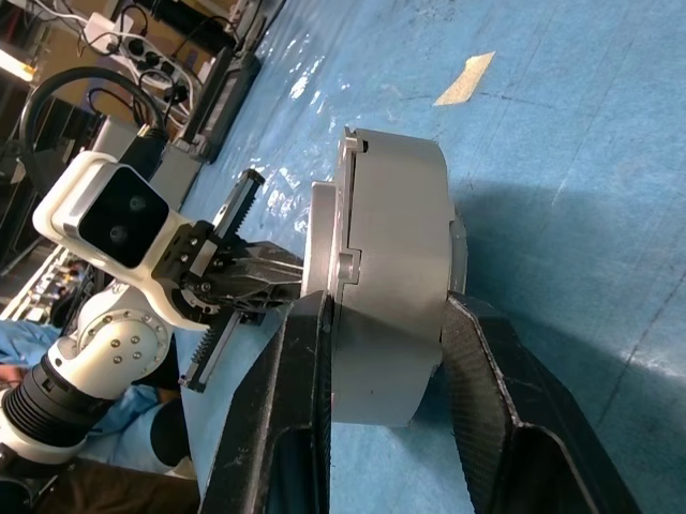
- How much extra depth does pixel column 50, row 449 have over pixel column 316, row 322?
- 21.8 cm
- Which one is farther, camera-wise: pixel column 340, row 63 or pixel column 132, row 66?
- Pixel column 132, row 66
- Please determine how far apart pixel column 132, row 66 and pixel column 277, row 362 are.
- 105.5 cm
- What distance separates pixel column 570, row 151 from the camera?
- 13.2 cm
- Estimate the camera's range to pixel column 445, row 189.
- 10.6 cm
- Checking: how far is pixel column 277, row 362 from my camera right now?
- 7.2 cm
